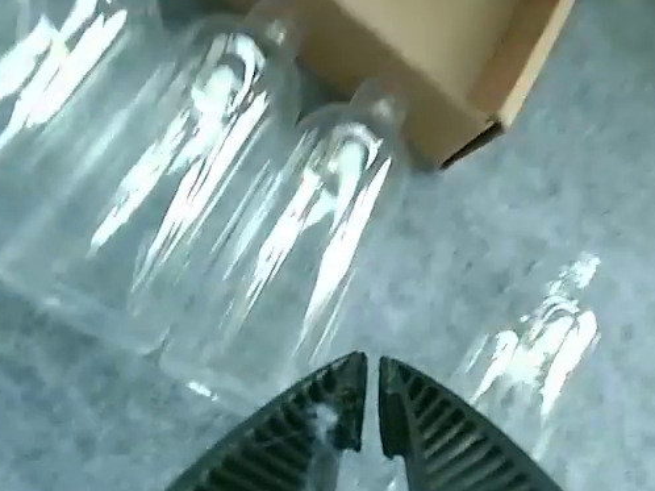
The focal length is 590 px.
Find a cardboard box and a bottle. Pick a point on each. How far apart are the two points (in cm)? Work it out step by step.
Cardboard box: pixel (458, 23), depth ≈ 25.1 cm
Bottle: pixel (113, 258), depth ≈ 17.1 cm
Gap across the image ≈ 14.5 cm
Depth gap = 25.1 - 17.1 = 8.0 cm
Straight-line distance = sqrt(gap across the image^2 + depth gap^2) = sqrt(14.5^2 + 8.0^2) = 16.6 cm
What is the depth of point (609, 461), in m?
0.236
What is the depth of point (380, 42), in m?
0.185
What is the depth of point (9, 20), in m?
0.171
